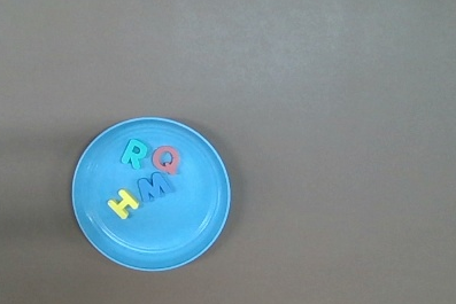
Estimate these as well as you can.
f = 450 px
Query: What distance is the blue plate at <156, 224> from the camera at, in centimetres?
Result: 58.2 centimetres
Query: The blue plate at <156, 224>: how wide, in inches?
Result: 7.8 inches
